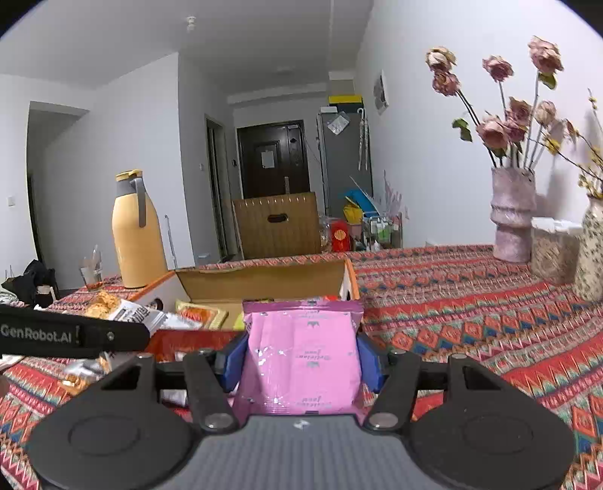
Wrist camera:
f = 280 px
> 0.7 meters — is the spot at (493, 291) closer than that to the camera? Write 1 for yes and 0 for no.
1
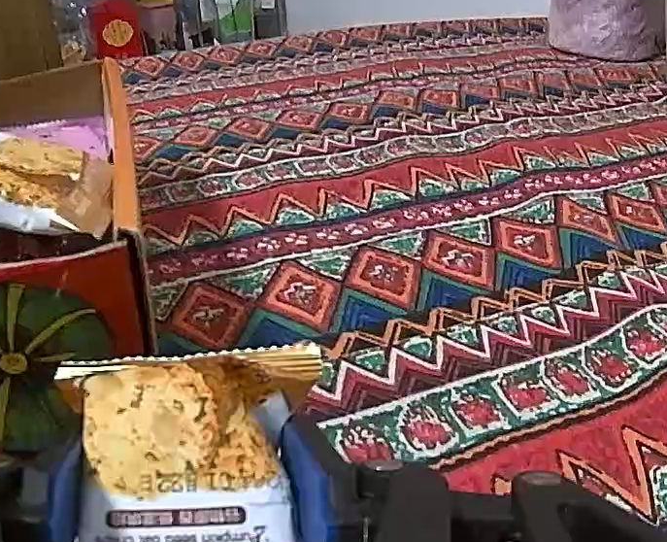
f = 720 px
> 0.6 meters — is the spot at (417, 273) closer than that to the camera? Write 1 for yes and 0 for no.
1
